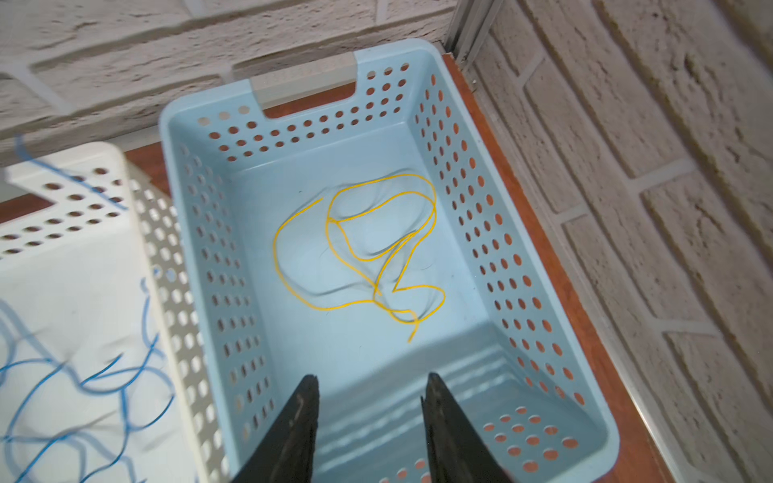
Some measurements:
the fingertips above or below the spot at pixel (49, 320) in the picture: below
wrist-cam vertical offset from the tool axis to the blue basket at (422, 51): up 11.5 cm
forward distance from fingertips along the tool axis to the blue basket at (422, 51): 19.8 cm
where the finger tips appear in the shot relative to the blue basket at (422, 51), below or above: below
